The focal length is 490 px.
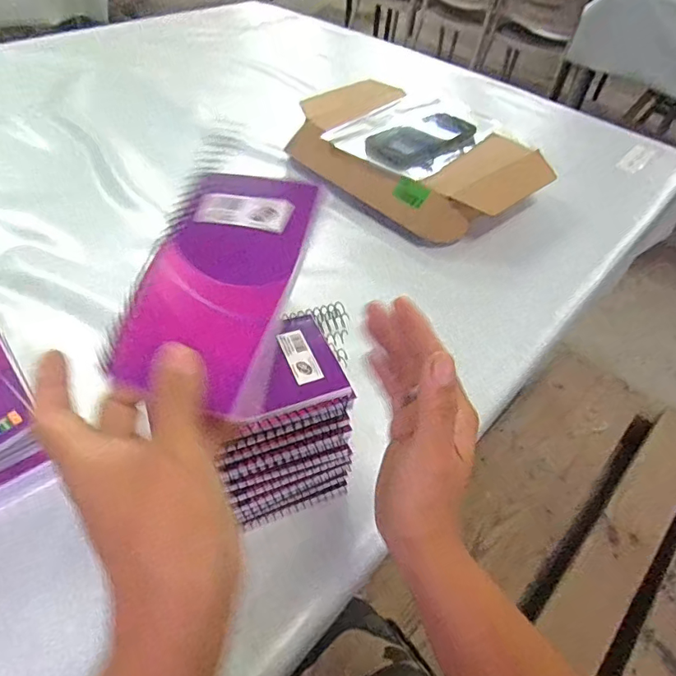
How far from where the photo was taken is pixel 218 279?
24.8cm

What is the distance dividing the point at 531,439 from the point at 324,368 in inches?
39.69

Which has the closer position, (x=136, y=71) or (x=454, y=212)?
(x=454, y=212)

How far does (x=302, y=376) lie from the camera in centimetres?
33.9

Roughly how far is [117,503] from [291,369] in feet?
0.554

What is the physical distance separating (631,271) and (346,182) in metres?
1.641

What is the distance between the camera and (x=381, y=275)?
628 millimetres

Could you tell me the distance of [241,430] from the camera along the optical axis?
0.313m

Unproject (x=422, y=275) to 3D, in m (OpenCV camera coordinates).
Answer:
(0.108, -0.080, 0.627)

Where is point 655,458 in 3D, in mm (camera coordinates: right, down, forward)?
(788, 299, 1222)

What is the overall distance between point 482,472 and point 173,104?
3.309 ft

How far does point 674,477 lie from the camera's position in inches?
46.02

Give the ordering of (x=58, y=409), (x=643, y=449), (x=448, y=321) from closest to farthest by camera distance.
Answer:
(x=58, y=409) < (x=448, y=321) < (x=643, y=449)

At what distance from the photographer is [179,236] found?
264 mm

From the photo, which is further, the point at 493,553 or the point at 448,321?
the point at 493,553

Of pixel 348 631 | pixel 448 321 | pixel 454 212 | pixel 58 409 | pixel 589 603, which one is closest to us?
pixel 58 409

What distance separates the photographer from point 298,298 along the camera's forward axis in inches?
23.13

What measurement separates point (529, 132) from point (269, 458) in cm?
97.2

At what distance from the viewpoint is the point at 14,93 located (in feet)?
3.012

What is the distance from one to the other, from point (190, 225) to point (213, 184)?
3.2cm

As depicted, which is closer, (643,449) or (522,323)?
(522,323)

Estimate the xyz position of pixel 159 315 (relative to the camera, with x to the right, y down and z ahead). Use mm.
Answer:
(-88, -11, 244)

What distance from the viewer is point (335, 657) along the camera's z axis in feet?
1.595
